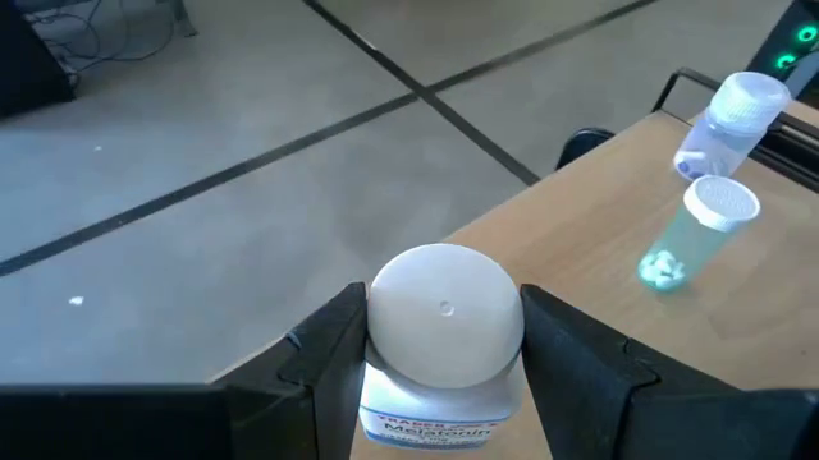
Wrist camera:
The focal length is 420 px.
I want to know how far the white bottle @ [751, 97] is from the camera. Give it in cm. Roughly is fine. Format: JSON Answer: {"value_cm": 22}
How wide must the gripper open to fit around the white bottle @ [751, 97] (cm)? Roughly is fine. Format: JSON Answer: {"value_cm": 3}
